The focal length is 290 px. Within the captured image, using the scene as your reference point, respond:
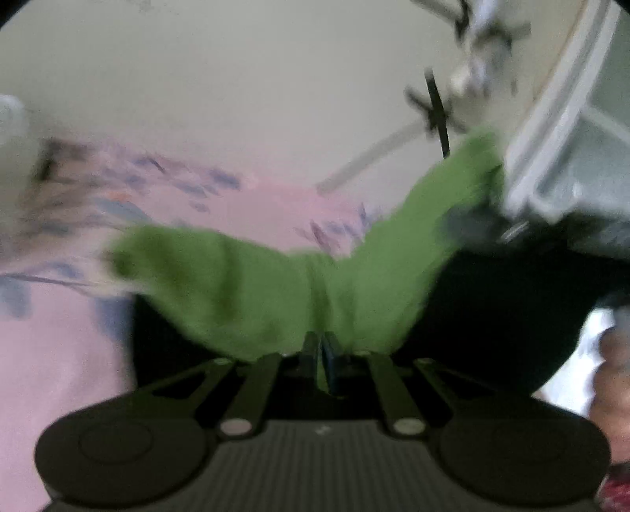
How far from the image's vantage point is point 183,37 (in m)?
0.251

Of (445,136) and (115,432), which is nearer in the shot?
(115,432)

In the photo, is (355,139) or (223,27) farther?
(355,139)

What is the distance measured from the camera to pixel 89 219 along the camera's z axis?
0.214 m

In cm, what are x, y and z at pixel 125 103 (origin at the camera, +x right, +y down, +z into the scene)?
(-26.1, -22.4, 28.0)

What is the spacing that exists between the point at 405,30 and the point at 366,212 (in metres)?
0.353

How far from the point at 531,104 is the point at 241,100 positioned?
0.685 meters

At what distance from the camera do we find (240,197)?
404 millimetres

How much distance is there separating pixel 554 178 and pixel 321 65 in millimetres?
561

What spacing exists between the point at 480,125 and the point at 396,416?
654mm

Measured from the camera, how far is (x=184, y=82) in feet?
0.977

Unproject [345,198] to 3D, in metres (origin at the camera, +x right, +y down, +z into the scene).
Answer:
(0.044, -0.135, 0.528)

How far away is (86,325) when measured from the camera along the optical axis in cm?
14.4

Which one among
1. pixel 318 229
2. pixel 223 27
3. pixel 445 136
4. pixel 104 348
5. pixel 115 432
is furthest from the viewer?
pixel 445 136

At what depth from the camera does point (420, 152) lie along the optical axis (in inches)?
20.17

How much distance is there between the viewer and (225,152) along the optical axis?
39.3cm

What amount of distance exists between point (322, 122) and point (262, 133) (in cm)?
9.5

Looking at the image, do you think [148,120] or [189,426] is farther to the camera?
[148,120]

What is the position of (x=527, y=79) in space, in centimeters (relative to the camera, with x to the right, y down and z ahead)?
(48.6, -45.5, 45.2)

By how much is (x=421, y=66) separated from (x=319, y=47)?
185 mm

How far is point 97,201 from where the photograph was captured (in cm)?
24.0

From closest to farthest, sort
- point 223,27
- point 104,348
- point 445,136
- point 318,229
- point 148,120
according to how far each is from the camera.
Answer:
point 104,348
point 223,27
point 148,120
point 318,229
point 445,136

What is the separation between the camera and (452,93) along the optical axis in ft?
1.423
